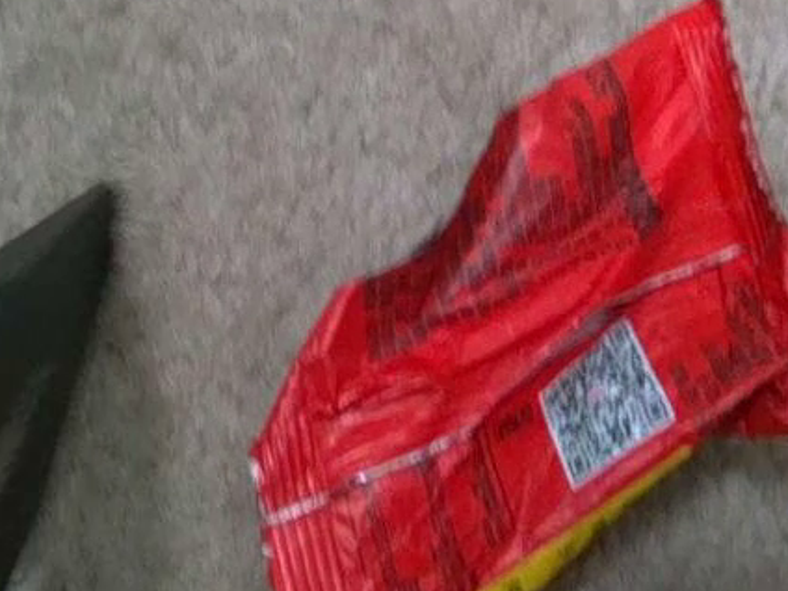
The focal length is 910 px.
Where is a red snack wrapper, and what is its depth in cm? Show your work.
Location: (545, 365)
Opposite edges: (263, 537), (780, 214)
Size in the image = sqrt((780 - 263)^2 + (537 - 214)^2) = 610 px
Actual size ≈ 6.5 cm
Distance = focal length * actual size / size in the image = 910 * 6.5 / 610 = 9.7 cm
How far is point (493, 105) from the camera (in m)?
0.121
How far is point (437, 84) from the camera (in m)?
0.121
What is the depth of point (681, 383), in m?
0.097
